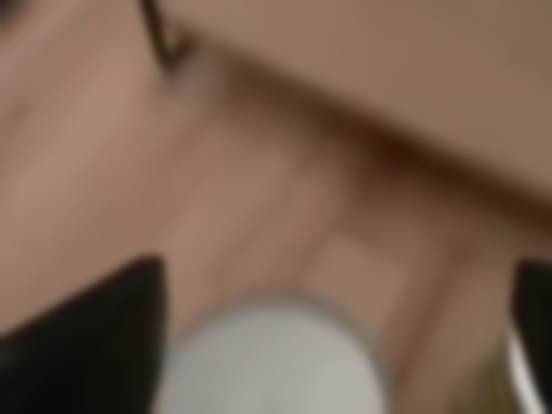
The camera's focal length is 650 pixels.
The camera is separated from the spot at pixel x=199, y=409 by eighteen centimetres.
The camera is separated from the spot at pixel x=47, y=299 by thirty centimetres.
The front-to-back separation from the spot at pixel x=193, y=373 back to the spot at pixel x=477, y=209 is thirteen centimetres.
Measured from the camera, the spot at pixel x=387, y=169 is thirty-three centimetres away.
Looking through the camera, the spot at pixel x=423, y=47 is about thirty-two centimetres away.
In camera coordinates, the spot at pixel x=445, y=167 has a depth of thirty-three centimetres.
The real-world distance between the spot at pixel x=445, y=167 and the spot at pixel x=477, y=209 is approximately three centimetres.
